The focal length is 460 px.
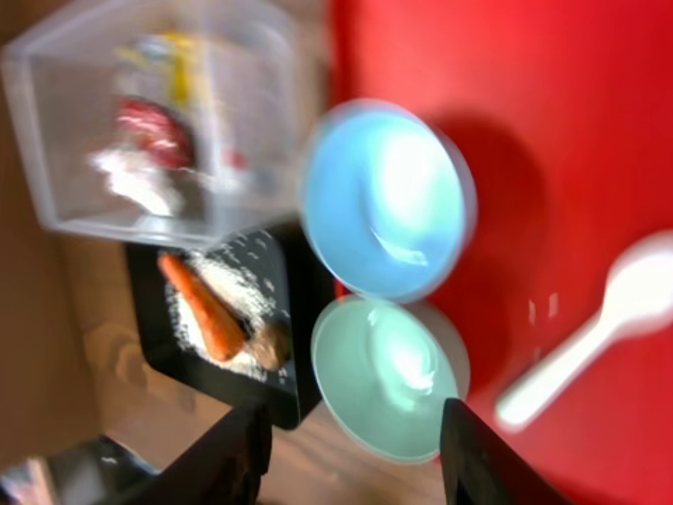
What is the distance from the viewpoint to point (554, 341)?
0.27 m

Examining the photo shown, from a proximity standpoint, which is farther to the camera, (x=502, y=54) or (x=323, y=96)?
(x=323, y=96)

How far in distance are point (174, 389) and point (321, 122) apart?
1.416ft

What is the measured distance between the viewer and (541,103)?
245 millimetres

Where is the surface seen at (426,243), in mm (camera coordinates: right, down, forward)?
(61, -6, 303)

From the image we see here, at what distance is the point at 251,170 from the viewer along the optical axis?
0.33 m

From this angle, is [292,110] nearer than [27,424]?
Yes

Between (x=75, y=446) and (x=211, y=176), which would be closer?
(x=211, y=176)

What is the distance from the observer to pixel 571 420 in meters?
0.28

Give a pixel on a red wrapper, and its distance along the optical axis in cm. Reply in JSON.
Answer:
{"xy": [147, 125], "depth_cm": 46.4}

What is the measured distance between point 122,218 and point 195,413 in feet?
0.87

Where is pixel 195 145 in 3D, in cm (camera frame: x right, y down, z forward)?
(-13.9, -10.6, 45.4)

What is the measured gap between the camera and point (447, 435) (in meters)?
0.09

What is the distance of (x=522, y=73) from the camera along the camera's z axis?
248 millimetres

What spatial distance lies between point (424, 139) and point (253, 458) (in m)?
0.24

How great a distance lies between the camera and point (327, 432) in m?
0.43

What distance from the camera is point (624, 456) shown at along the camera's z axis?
0.854 feet

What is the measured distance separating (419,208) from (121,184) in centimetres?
34.4
